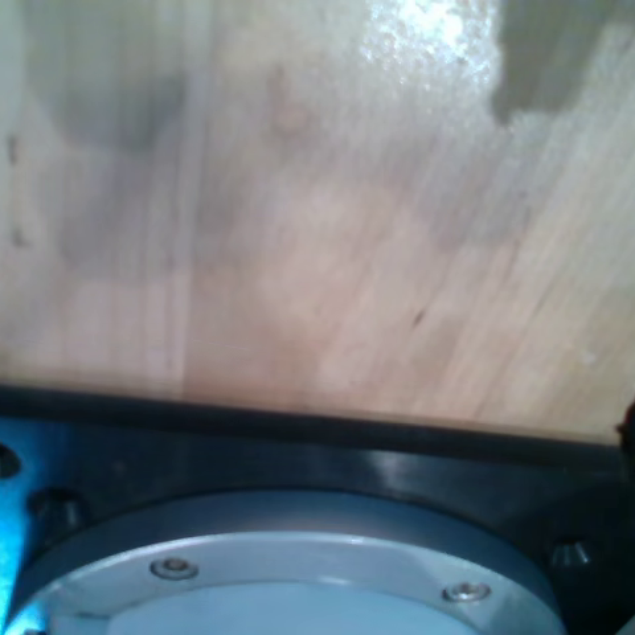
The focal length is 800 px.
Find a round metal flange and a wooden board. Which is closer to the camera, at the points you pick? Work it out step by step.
Round metal flange: pixel (299, 558), depth ≈ 14.1 cm
Wooden board: pixel (384, 211), depth ≈ 10.7 cm
Comparison: 10.7 < 14.1
Answer: wooden board
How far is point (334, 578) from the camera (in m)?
0.14
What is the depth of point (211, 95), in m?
0.10
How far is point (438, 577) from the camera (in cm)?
14.6
